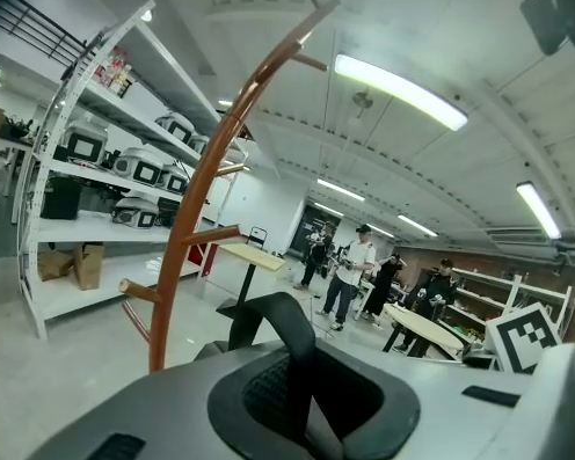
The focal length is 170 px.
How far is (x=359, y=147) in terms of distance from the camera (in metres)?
2.681

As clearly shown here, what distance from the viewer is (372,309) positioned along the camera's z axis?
10.822 feet

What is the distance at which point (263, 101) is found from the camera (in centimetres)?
261.7

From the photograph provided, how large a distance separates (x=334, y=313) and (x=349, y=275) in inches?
38.05

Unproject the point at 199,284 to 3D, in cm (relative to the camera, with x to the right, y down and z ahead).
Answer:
(-116.6, 69.1, 213.1)

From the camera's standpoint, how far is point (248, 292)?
251.0cm

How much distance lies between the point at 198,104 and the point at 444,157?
2.936 m

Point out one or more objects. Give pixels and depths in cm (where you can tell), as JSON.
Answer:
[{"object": "black backpack strap", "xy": [283, 319]}, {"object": "coat rack", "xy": [187, 231], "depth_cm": 24.1}]

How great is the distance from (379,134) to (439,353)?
4.021 metres

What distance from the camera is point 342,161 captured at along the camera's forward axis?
3.513m

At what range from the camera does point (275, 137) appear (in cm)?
371.7

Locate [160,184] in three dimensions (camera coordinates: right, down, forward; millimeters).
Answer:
(-1184, -446, 1471)

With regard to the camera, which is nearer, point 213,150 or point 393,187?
point 213,150

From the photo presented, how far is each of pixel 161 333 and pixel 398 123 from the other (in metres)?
2.724

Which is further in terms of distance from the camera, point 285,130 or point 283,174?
point 283,174

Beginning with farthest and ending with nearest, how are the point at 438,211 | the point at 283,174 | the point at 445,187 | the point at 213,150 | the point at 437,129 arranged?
the point at 283,174, the point at 438,211, the point at 445,187, the point at 437,129, the point at 213,150

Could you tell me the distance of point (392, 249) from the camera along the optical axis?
15.796 ft

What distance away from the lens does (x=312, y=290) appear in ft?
12.001
